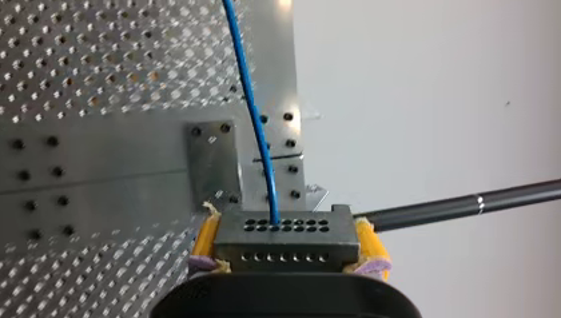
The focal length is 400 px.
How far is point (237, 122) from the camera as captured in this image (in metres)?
0.44

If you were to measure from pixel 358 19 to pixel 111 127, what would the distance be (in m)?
0.30

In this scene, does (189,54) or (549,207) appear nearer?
(189,54)

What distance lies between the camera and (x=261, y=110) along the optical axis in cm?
44.6

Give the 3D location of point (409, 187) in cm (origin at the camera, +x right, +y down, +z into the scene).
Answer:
(17.1, 3.8, 53.1)

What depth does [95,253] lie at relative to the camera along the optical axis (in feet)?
1.39

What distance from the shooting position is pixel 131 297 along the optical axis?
1.435 feet

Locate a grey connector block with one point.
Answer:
(287, 243)

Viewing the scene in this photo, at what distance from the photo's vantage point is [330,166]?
1.626 ft

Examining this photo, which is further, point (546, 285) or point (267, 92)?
point (546, 285)

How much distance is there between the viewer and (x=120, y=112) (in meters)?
0.41

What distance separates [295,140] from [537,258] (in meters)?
0.42

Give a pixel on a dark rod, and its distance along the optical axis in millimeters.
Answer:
(465,202), 558 millimeters

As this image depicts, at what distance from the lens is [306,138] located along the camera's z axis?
482mm

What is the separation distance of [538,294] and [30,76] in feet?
2.38

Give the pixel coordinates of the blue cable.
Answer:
(247, 99)

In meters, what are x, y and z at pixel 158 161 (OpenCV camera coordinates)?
(-0.129, 0.002, 0.426)

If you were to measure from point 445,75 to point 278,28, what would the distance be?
0.742 feet

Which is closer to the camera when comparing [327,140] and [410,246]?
[327,140]

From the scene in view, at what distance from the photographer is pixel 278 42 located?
44.1 centimetres
